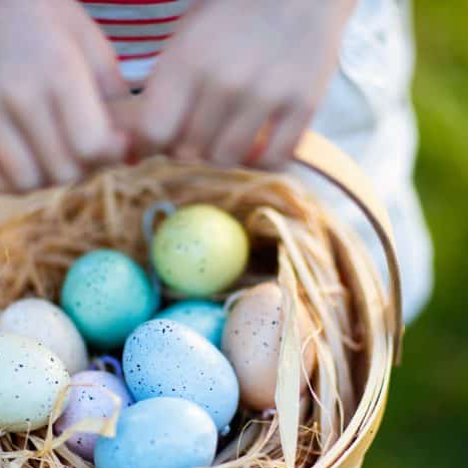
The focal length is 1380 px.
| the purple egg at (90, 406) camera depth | 57.4 cm |
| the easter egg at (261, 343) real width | 3.9 cm |
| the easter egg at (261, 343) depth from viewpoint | 58.6 cm |
